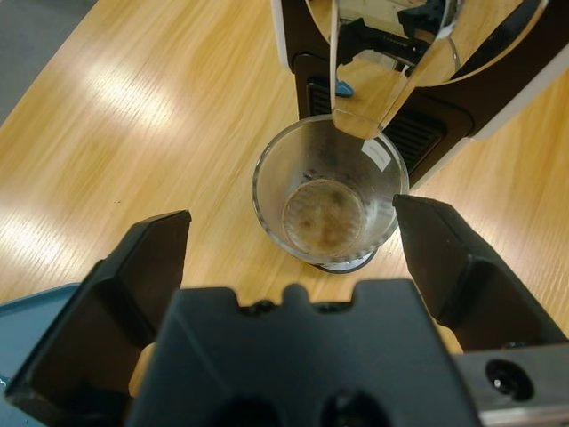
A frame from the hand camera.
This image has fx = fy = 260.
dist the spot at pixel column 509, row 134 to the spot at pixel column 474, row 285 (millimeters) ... 236
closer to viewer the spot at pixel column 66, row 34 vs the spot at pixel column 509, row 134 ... spot at pixel column 509, row 134
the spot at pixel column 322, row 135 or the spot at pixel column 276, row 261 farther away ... spot at pixel column 276, row 261
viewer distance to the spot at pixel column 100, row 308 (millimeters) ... 71
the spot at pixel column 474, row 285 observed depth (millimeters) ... 76
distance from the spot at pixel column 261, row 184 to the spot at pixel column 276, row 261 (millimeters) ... 108
